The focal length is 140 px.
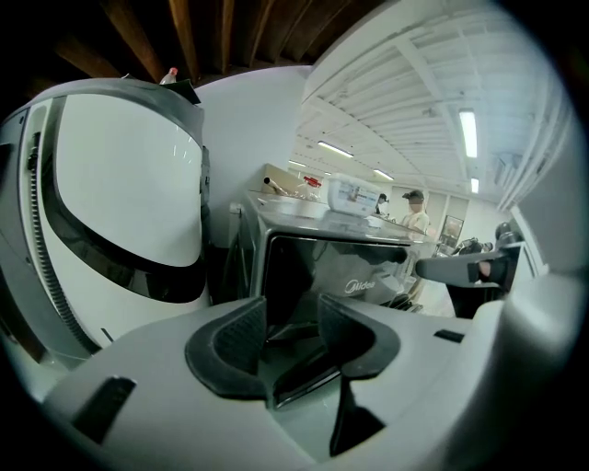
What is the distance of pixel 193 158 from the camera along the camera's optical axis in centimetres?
25.6

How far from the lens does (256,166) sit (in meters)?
1.37

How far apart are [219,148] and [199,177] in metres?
1.08

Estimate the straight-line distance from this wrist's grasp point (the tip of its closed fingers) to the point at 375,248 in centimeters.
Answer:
9.3

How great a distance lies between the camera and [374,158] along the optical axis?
3.70 m

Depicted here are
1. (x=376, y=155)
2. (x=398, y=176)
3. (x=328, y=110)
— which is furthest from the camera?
(x=398, y=176)

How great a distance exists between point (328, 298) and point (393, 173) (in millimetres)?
5954

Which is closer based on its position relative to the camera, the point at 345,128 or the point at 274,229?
the point at 274,229

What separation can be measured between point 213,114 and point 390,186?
669.1cm

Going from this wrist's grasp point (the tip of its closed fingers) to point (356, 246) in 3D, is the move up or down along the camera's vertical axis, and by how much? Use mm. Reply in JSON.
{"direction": "up", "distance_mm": 36}

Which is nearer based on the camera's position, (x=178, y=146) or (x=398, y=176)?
(x=178, y=146)

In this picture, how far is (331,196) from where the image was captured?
367 mm

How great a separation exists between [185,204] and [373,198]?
475 millimetres

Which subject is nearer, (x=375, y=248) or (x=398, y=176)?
(x=375, y=248)

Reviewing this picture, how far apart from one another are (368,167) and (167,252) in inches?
230.30

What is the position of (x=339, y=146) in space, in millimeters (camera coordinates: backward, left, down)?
(-3599, -1348, -2427)

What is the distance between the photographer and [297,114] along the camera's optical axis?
1373mm

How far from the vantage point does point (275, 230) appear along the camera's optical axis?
0.340 ft

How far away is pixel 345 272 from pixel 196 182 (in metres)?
0.39

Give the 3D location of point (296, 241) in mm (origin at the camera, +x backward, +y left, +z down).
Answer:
(-110, -3, 9)

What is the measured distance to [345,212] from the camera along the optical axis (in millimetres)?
370

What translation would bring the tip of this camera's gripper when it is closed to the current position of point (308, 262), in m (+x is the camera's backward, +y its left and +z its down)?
(-0.013, -0.006, -0.024)

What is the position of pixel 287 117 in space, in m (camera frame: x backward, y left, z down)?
(-1.329, 0.059, -1.282)

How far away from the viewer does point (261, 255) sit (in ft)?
0.34

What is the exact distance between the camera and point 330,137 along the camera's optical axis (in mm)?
3186

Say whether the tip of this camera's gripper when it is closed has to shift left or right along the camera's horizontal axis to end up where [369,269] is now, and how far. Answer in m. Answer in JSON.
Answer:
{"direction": "right", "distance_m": 0.077}

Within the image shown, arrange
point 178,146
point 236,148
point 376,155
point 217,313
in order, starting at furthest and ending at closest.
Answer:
1. point 376,155
2. point 236,148
3. point 178,146
4. point 217,313
